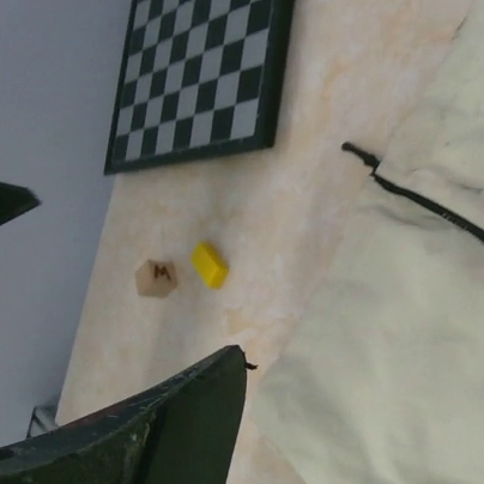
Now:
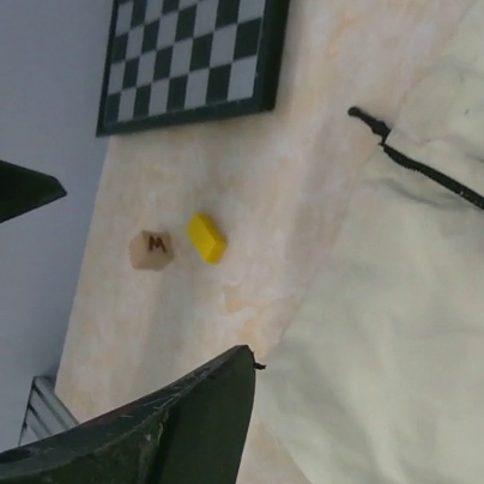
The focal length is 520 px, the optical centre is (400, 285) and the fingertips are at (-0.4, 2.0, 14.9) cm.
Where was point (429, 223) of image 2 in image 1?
[416, 243]
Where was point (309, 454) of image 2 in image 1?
[308, 460]
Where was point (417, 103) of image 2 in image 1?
[403, 138]
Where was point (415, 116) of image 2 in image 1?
[401, 149]
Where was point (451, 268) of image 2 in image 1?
[436, 283]
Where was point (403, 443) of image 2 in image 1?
[397, 446]
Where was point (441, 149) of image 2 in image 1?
[425, 177]
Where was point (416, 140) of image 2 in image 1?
[403, 170]
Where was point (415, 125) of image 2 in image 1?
[401, 156]
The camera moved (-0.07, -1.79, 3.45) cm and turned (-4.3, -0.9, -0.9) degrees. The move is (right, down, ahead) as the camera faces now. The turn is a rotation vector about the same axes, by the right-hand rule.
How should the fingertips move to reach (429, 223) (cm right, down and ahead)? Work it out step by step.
In image 1: (416, 243)
Lens distortion: small
With the camera's turn undone = (416, 243) rotated by (4.3, 0.9, 0.9) degrees = (425, 204)
Shift in y = 204 - 223 = -19 px
Pixels from centre = 204 - 285 = -81 px
Depth = (focal length * move down - pixels from centre * move ahead) / shift = (520 * (-1.79) - (-81) * 3.45) / (-19) = (-930.8 - (-279.45)) / (-19) = -651.35 / (-19) = 34.3 cm
Right of the camera = (x - centre x) * depth / focal length = (429 - 400) * 34.3 / 520 = 1.9 cm
Down from the camera = (y - centre y) * depth / focal length = (223 - 285) * 34.3 / 520 = -4.1 cm
Offset = (right, down, depth) - fingertips = (1.9, -4.1, 34.3) - (-0.4, 2.0, 14.9) = (2.3, -6.1, 19.4) cm
Between the fingers? no
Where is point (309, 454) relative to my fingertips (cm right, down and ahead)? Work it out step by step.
In image 1: (308, 460)
Lens distortion: small
With the camera's turn undone = (308, 460) rotated by (4.3, 0.9, 0.9) degrees = (316, 416)
Shift in y = 416 - 454 = -38 px
Pixels from centre = 416 - 285 = 131 px
Depth = (focal length * move down - pixels from centre * move ahead) / shift = (520 * (-1.79) - 131 * 3.45) / (-38) = (-930.8 - 451.95) / (-38) = -1382.75 / (-38) = 36.4 cm
Right of the camera = (x - centre x) * depth / focal length = (309 - 400) * 36.4 / 520 = -6.4 cm
Down from the camera = (y - centre y) * depth / focal length = (454 - 285) * 36.4 / 520 = 11.8 cm
Offset = (right, down, depth) - fingertips = (-6.4, 11.8, 36.4) - (-0.4, 2.0, 14.9) = (-6.0, 9.8, 21.5) cm
Between the fingers? no
